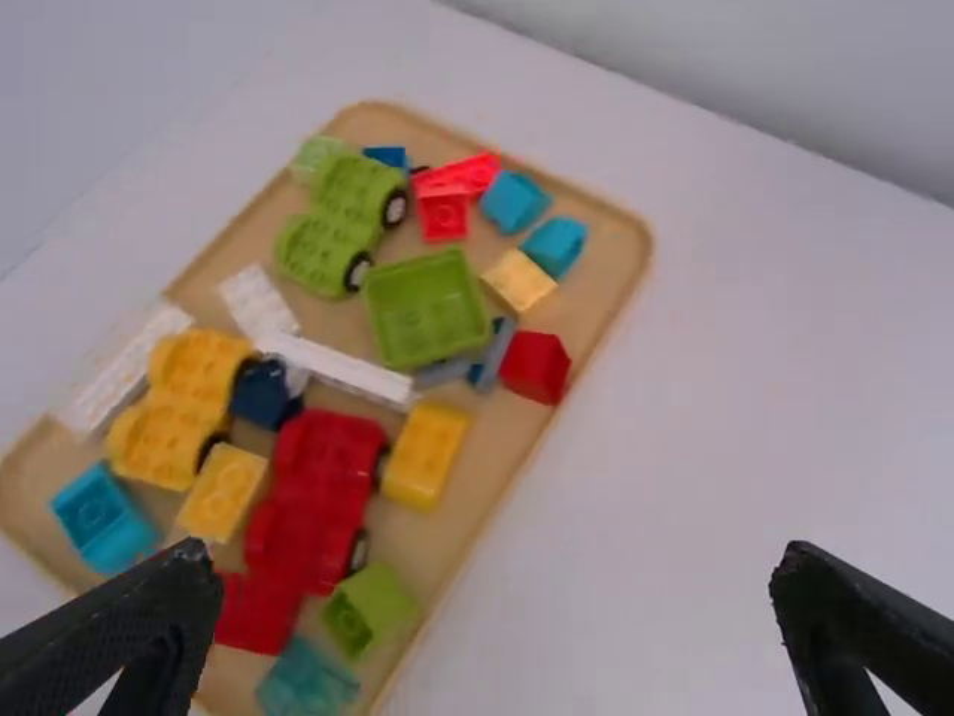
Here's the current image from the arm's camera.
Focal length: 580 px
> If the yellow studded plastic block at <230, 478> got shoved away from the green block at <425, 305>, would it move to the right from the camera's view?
No.
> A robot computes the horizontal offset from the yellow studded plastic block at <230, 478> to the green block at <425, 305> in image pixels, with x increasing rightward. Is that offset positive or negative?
Positive.
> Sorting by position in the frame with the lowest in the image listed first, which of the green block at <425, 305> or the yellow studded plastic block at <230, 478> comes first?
The yellow studded plastic block.
